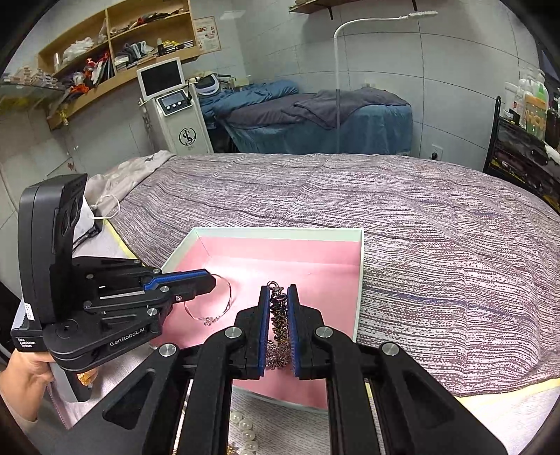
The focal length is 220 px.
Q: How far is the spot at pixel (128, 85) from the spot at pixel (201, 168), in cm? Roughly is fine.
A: 163 cm
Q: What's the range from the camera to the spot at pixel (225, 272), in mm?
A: 247 mm
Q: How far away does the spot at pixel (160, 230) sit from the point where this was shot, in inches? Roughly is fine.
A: 14 in
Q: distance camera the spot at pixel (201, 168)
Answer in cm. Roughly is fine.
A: 53 cm
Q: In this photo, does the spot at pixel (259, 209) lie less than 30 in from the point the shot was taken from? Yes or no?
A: yes
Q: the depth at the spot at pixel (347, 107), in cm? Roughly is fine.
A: 71 cm
